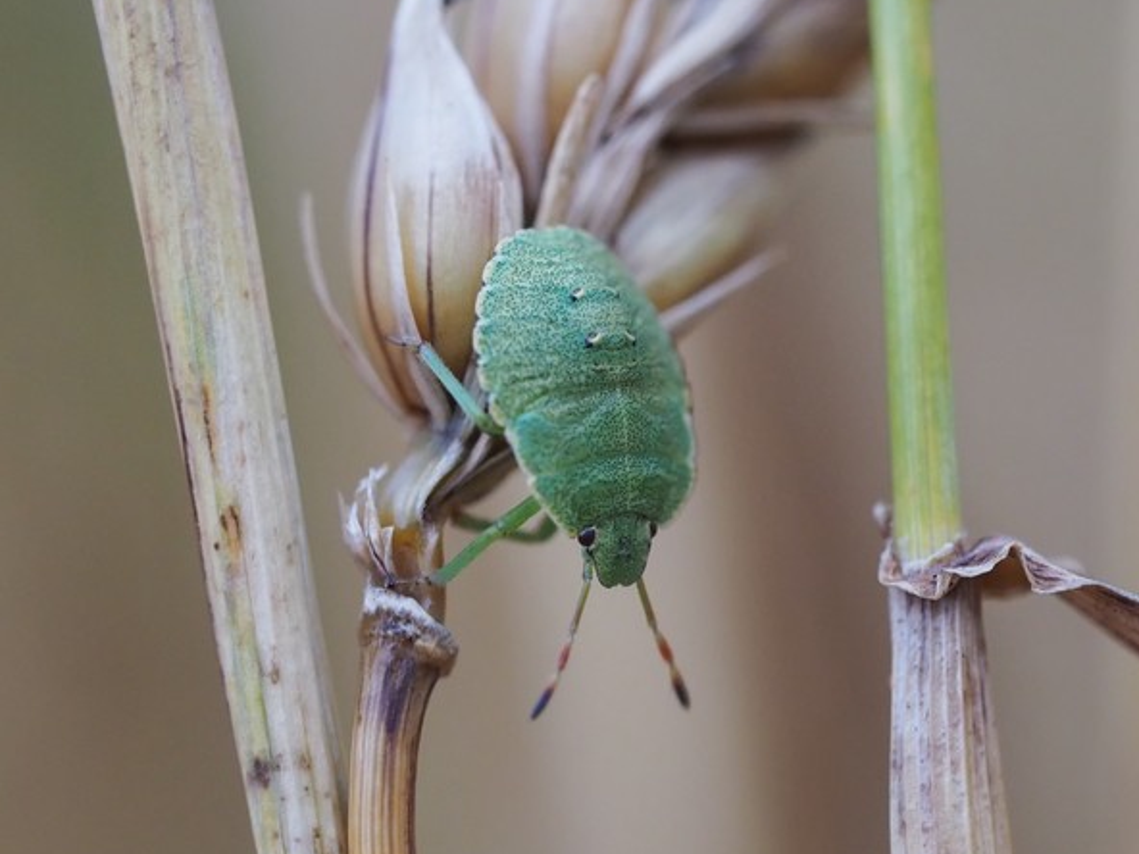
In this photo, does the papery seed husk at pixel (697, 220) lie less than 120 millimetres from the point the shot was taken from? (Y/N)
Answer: Y.
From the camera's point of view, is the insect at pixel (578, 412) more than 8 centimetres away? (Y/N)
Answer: N.
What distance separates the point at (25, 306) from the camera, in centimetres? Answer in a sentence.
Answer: The distance between the lens and the point at (25, 306) is 7.5 centimetres.
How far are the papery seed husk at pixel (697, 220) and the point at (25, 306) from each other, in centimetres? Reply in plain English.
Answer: Straight-line distance, the papery seed husk at pixel (697, 220) to the point at (25, 306): 3.1 centimetres.
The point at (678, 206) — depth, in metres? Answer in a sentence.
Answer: The estimated depth of the point at (678, 206) from the camera is 0.056 metres.
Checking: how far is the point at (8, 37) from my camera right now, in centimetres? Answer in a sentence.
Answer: From the lens, the point at (8, 37) is about 7.3 centimetres away.
